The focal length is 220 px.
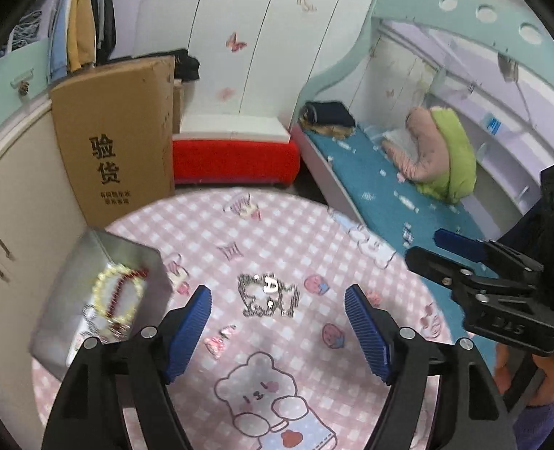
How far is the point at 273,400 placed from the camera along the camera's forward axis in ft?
0.531

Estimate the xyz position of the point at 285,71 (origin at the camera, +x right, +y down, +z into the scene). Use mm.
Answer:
(50, -987, 1194)

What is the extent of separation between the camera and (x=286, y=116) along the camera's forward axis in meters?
1.453

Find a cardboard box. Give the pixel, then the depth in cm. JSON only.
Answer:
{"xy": [116, 141], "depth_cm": 59.7}

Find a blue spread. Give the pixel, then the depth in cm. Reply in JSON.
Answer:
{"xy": [387, 191], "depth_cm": 104.8}

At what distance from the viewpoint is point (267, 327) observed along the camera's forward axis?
0.701 feet

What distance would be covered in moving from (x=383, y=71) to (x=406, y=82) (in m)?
0.260

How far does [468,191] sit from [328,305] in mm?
1485

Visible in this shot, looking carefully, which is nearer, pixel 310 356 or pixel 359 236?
pixel 310 356

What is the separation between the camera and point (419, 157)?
116.2 centimetres

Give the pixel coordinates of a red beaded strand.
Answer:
(116, 296)

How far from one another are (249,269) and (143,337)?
0.627 ft

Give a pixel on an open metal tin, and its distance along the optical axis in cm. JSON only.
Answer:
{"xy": [98, 296], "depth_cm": 17.5}

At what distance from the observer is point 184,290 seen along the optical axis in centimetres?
21.8

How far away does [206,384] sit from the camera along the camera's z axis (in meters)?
0.159

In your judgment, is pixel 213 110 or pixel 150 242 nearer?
pixel 150 242

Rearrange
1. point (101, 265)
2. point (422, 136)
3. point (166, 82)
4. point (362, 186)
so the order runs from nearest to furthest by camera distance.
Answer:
1. point (101, 265)
2. point (166, 82)
3. point (362, 186)
4. point (422, 136)

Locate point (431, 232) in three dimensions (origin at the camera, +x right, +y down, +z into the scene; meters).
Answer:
(0.760, 0.034, 0.913)

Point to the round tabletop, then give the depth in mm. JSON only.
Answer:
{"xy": [279, 235], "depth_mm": 301}

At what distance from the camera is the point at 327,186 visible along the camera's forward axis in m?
1.113

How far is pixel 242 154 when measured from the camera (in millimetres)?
1201

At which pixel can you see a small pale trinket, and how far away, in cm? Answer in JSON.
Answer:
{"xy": [270, 287], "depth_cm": 24.6}

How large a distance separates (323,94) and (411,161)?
0.756 meters
